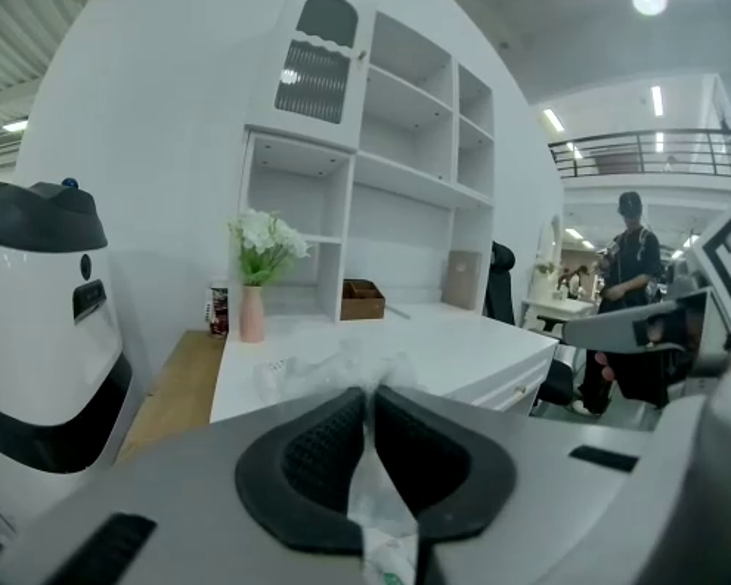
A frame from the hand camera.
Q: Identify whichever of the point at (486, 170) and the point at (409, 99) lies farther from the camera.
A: point at (486, 170)
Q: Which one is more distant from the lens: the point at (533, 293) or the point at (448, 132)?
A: point at (533, 293)
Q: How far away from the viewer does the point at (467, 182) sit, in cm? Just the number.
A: 95.2
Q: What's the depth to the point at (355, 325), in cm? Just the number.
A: 65.4
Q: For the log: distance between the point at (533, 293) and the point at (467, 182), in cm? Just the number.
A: 127.7
